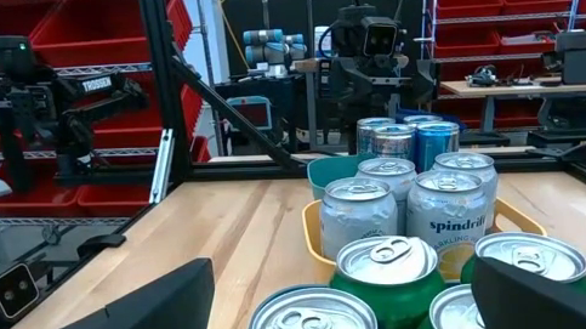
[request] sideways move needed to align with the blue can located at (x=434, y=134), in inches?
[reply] The lateral offset of the blue can located at (x=434, y=134) from the gripper fingertips is 5.6 in right.
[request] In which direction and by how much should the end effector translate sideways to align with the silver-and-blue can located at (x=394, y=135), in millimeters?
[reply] For the fingers to line up with the silver-and-blue can located at (x=394, y=135), the hand should shift 96 mm right.
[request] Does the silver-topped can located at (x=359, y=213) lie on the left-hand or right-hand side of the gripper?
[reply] In the photo, the silver-topped can located at (x=359, y=213) is found to the right of the gripper.
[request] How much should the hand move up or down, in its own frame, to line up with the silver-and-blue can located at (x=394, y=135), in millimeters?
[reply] The up/down offset of the silver-and-blue can located at (x=394, y=135) from the tool axis, in the gripper's frame, is 35 mm down.
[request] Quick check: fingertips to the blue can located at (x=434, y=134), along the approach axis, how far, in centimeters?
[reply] To be level with the blue can located at (x=434, y=134), the gripper must still advance 37.0 cm.
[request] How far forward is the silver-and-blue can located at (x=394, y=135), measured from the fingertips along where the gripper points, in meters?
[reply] Depth-wise, along the approach, the silver-and-blue can located at (x=394, y=135) lies in front of the fingers by 0.380 m.
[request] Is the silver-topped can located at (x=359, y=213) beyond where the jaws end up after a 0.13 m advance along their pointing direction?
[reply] yep
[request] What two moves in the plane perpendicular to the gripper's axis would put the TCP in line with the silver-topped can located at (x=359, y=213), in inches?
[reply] Aligning the claw with the silver-topped can located at (x=359, y=213) in the gripper's frame takes 1.2 in right and 2.2 in down.
